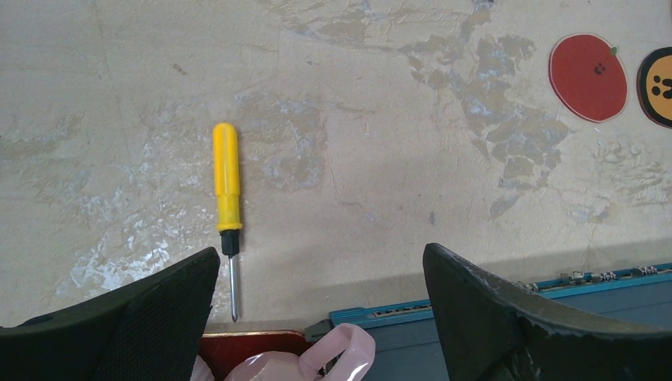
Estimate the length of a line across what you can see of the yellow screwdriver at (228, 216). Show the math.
Actual size ≈ 14.9 cm
Opposite edges: (224, 123), (234, 322)
Size in pixels = √((234 - 224)² + (322 - 123)²) = 199 px
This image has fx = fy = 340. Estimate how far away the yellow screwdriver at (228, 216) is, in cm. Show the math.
Distance from the camera = focal length · actual size / size in pixels = 340 · 14.9 / 199 = 25.5 cm
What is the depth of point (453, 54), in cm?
30.5
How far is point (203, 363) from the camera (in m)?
0.236
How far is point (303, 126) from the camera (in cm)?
28.0
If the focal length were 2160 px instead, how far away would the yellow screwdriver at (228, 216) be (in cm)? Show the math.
Distance from the camera = focal length · actual size / size in pixels = 2160 · 14.9 / 199 = 161.7 cm
